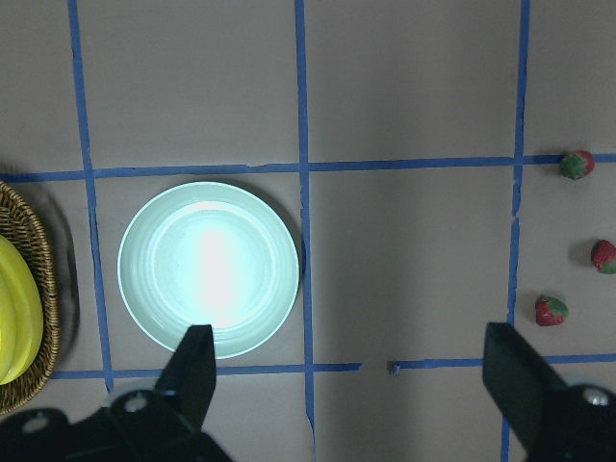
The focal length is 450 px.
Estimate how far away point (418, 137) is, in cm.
49.3
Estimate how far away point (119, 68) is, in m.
0.477
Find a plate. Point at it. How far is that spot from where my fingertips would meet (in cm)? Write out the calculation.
Where the fingertips would meet: at (348, 338), depth ≈ 15.9 cm
Plate: at (208, 255), depth ≈ 50.2 cm
Forward = object depth - fingertip depth = 50.2 - 15.9 = 34.3 cm
Right of the fingertips ≈ -13.1 cm
Down from the fingertips ≈ -0.9 cm
Distance = sqrt(forward^2 + right^2 + down^2) = sqrt(34.3^2 + (-13.1)^2 + (-0.9)^2) = 36.7 cm
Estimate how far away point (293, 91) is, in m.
0.483
